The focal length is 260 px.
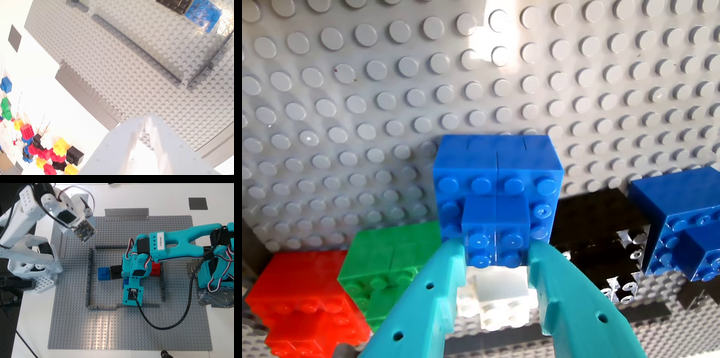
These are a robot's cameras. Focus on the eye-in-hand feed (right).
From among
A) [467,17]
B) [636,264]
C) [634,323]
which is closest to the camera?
[467,17]

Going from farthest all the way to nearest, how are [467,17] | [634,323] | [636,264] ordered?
[634,323] → [636,264] → [467,17]

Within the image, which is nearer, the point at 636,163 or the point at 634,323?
the point at 636,163

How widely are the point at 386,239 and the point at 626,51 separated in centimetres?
8.9

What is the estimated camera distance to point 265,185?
0.079m

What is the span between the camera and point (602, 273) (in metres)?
0.082

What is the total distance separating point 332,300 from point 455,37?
84mm

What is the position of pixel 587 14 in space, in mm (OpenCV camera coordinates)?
(25, -39, 62)

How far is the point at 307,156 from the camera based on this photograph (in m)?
0.074

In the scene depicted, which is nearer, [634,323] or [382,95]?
[382,95]

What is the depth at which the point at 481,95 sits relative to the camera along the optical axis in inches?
2.75

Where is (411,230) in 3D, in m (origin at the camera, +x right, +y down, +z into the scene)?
(-0.024, 0.018, 0.089)

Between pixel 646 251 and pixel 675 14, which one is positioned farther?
pixel 646 251

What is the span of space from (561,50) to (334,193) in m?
0.078

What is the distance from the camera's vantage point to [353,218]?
86 millimetres

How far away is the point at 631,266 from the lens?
82mm

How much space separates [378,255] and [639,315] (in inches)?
5.58

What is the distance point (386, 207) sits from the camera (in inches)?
3.41

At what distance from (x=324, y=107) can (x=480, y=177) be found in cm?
4.4

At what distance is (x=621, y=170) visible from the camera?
0.296ft

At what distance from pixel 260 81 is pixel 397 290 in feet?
0.216

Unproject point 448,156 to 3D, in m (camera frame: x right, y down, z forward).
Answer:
(-0.008, -0.005, 0.063)

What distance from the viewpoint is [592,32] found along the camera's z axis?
0.216 feet
